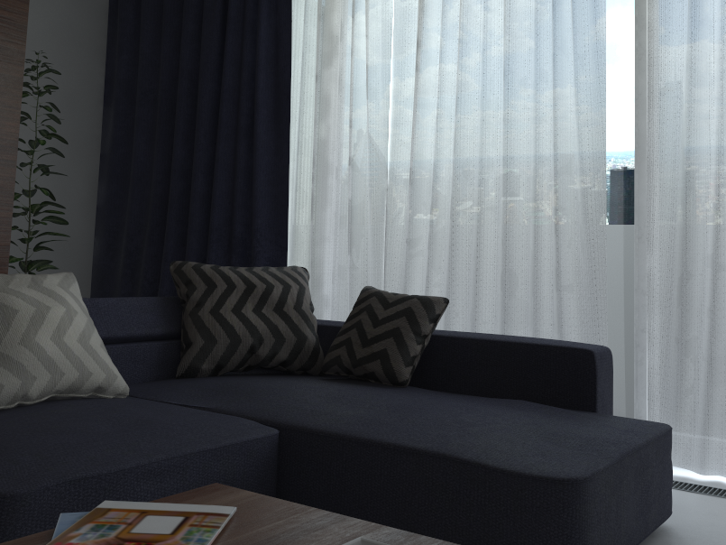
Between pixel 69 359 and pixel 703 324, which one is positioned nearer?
pixel 69 359

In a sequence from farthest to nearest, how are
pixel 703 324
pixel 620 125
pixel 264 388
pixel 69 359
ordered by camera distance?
1. pixel 620 125
2. pixel 703 324
3. pixel 264 388
4. pixel 69 359

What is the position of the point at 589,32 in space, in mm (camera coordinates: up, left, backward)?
(1037, -980, -3330)

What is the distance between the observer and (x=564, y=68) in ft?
11.1

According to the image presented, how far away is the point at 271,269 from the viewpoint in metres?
3.33

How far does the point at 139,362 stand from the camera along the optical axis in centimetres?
296

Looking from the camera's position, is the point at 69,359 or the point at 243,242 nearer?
the point at 69,359

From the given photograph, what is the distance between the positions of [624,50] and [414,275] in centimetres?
140

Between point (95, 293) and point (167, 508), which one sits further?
point (95, 293)

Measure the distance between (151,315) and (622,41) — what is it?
7.41 feet

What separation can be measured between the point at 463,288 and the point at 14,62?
2.27 metres

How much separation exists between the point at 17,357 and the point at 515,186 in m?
2.12

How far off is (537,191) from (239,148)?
178cm

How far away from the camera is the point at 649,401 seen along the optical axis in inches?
123

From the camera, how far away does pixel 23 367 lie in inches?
91.3

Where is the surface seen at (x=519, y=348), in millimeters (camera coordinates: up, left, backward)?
(-263, -544, -2803)

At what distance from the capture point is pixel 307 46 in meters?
4.24

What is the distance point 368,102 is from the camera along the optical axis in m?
3.97

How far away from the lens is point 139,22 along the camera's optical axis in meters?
5.01

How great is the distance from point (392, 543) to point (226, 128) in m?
3.54

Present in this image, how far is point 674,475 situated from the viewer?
305cm

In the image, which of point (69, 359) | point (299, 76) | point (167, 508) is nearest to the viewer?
point (167, 508)

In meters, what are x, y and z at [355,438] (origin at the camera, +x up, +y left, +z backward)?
(-0.43, 0.02, -2.17)
